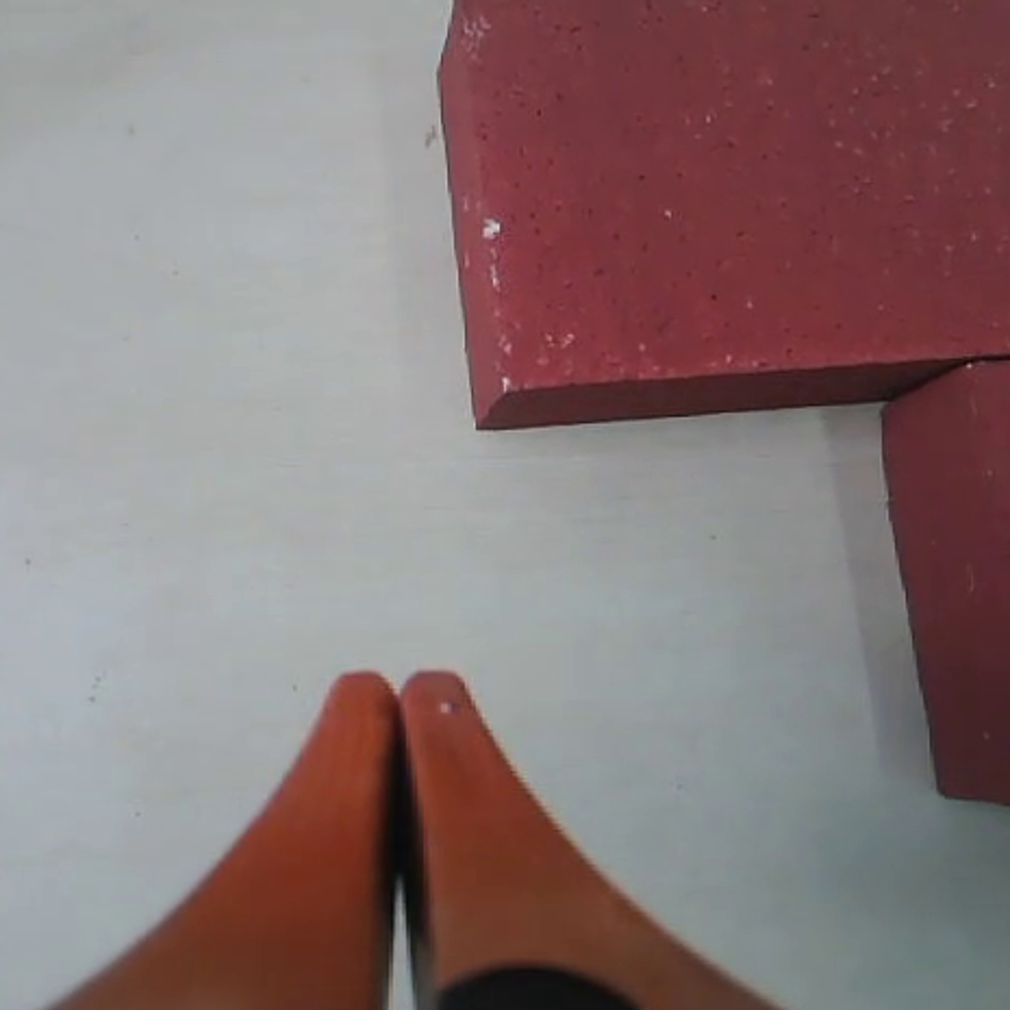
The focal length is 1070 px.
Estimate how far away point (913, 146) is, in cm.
30.0
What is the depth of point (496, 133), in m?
0.291
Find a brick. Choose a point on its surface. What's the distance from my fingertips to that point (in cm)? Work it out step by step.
Where the fingertips would meet: at (400, 757), depth ~ 12.0 cm
Brick: at (985, 461), depth ~ 28.7 cm
Ahead = object depth - fingertip depth = 28.7 - 12.0 = 16.7 cm
Right of the fingertips ~ 15.8 cm
Down from the fingertips ~ -3.5 cm
Straight-line distance = sqrt(ahead**2 + right**2 + down**2) = sqrt(16.7**2 + 15.8**2 + (-3.5)**2) = 23.3 cm
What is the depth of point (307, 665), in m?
0.308
